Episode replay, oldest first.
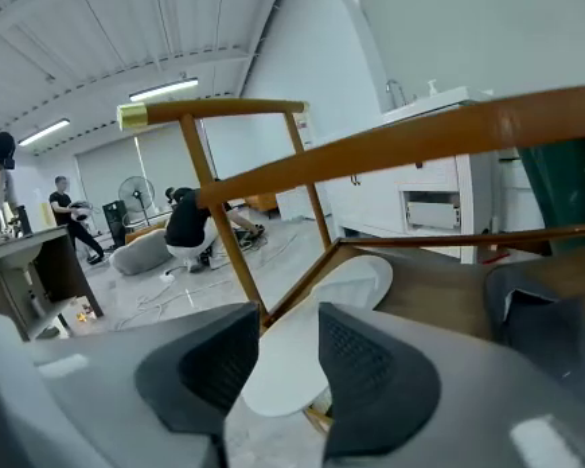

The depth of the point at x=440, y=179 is 70 cm.
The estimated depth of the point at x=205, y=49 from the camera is 230 cm.
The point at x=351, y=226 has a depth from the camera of 141 cm.
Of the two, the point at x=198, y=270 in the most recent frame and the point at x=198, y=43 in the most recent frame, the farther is the point at x=198, y=43 in the most recent frame.
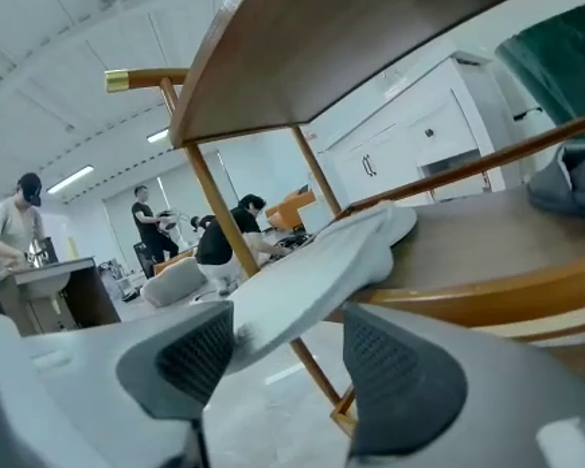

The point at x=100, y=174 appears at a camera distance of 350 cm.
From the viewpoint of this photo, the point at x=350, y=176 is 133 cm away.
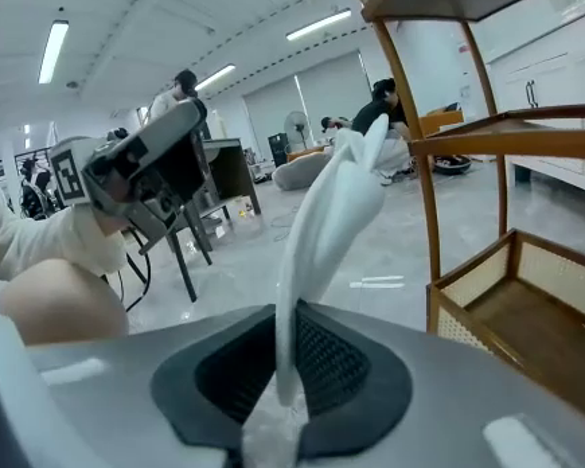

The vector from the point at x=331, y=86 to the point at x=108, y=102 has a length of 546 cm.
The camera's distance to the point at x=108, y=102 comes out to 300 cm.
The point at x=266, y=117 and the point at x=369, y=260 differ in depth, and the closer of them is the point at x=369, y=260.
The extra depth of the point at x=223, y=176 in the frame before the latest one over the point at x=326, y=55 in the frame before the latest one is 465 cm.
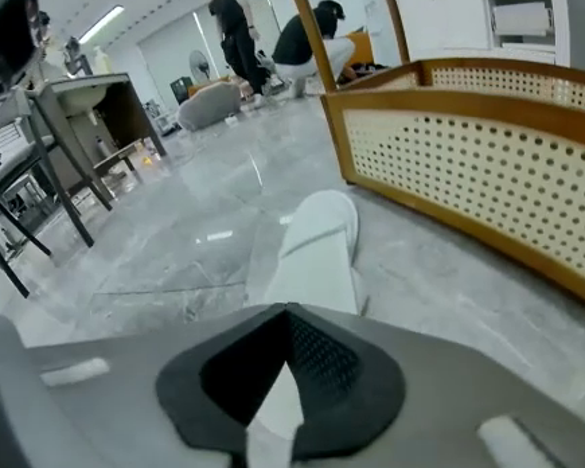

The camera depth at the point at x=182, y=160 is 104 cm.
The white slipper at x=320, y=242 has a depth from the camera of 29 cm.
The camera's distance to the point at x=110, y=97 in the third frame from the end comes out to 191 cm.
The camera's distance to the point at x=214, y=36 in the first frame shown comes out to 209 cm.
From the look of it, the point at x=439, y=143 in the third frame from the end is 65 cm from the camera.
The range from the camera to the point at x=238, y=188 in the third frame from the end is 480 cm.
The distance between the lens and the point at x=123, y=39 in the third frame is 156 cm.
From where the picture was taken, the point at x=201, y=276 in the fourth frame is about 32 cm away.
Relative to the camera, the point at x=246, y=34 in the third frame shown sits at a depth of 258 cm.
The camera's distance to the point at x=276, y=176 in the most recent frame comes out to 51 cm.
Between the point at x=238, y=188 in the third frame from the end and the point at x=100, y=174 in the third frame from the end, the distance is 347 cm.
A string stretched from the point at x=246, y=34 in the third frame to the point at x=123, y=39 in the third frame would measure 217 cm.
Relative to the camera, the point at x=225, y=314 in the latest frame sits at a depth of 25 cm.
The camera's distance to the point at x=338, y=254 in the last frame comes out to 26 cm.
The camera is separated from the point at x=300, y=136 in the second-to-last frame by 476 cm.
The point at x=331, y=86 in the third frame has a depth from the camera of 413 cm.
